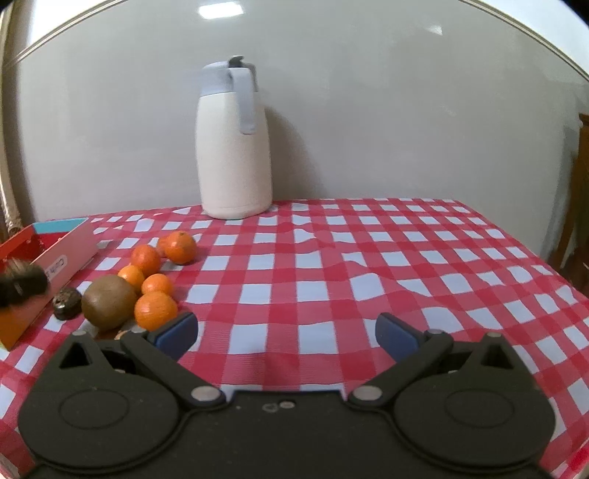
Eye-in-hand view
Prompt: What is the depth value of the bench @ (331, 258) in mm? Digits only.
Response: 317

Prompt: Distance of the spot at (507, 193) from camera < 200 millimetres? Answer yes or no.
Response: no

Prompt: Distance of the spot at (208, 156) from the lens in mm? Digits only.
Response: 402

Prompt: What's the camera-distance offset of the spot at (78, 137) beyond the spot at (142, 233) in mm? Digits only.
Response: 70

Prompt: distance from camera to the spot at (450, 109) in mm? Digits only.
Response: 471

